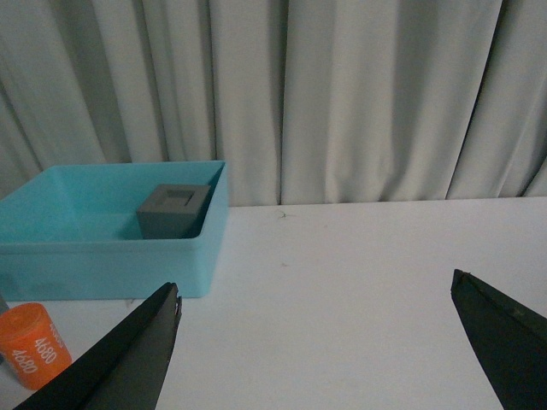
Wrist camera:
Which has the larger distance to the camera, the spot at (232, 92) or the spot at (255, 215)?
spot at (255, 215)
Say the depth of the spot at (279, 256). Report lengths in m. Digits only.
0.530
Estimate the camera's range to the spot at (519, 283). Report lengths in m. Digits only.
0.469
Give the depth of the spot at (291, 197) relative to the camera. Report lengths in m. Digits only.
0.652
